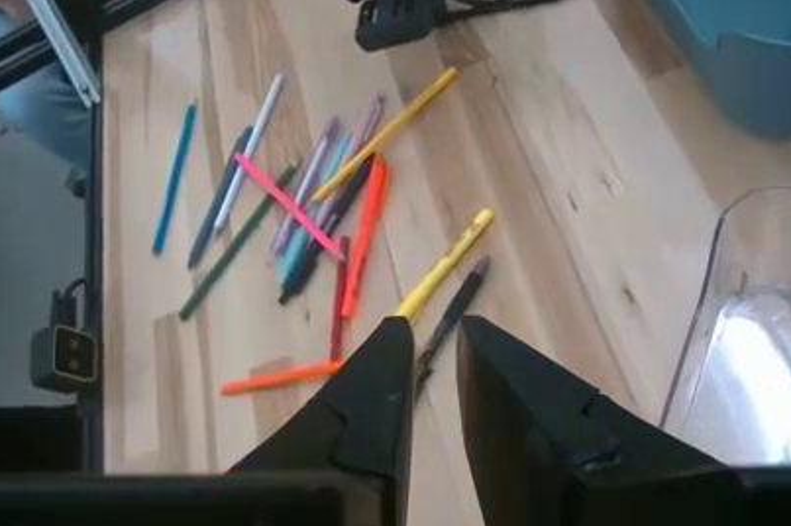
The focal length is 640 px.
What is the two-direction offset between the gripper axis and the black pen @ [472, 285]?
The alignment correction needed for the black pen @ [472, 285] in gripper coordinates is 5.9 cm to the right and 13.7 cm down.
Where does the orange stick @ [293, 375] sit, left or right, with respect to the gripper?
Left!
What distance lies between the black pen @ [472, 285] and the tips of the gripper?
Distance is 34.3 cm.
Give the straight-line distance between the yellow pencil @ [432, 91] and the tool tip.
The fingertips are 44.7 cm from the yellow pencil @ [432, 91].
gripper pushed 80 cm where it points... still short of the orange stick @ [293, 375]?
No
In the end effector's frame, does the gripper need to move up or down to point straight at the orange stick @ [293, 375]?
For pointing at the orange stick @ [293, 375], the required vertical shift in the tool frame is down.
